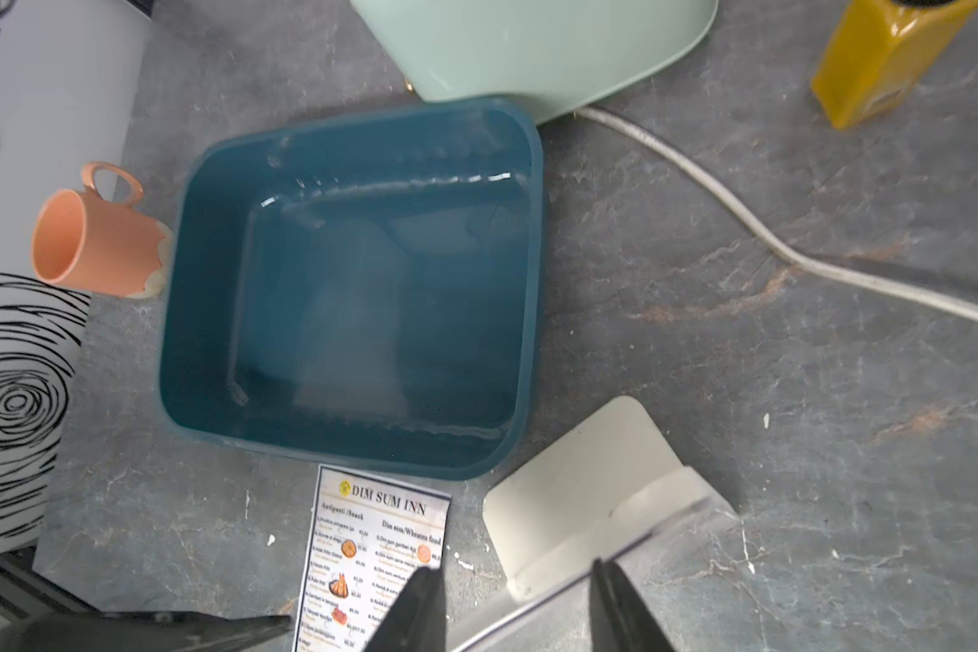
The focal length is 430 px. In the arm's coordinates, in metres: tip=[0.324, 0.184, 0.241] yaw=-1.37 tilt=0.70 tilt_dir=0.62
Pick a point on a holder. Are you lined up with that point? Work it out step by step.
Holder: at (585, 497)
Spot straight below the gripper: (544, 557)
Offset right in the image ≈ -0.024 m (as if seen from straight overhead; perspective puts the point's pixel right of the landing spot)
Offset up in the image ≈ -0.018 m (as if seen from straight overhead; perspective puts the point's pixel above the landing spot)
Image right, in the arm's axes = (cos(yaw), sin(yaw)) = (cos(-1.37), sin(-1.37)) = (0.199, -0.980)
Image up, in the arm's axes = (-sin(yaw), cos(yaw)) = (0.980, 0.199)
Move = offset right × image right + offset up × image up = -0.024 × (0.199, -0.980) + (-0.018) × (0.980, 0.199) = (-0.022, 0.020) m
Target = tip + move = (0.324, 0.184) + (-0.022, 0.020) = (0.302, 0.204) m
Distance to move = √((-0.022)² + 0.020²) = 0.030 m
Lined up (within 0.02 m)? 0.030 ≥ 0.02, so no
